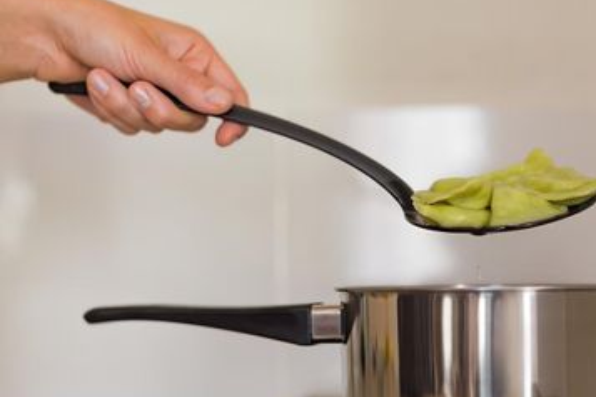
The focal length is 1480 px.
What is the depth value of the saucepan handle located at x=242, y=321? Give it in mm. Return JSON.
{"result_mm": 804}

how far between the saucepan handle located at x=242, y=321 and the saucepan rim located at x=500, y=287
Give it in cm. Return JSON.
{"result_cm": 14.7}

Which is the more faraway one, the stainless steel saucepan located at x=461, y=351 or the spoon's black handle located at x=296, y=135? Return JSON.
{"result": "spoon's black handle"}

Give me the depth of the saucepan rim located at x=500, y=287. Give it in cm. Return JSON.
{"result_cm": 75.4}

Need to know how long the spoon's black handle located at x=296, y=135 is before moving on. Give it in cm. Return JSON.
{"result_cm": 22.8}

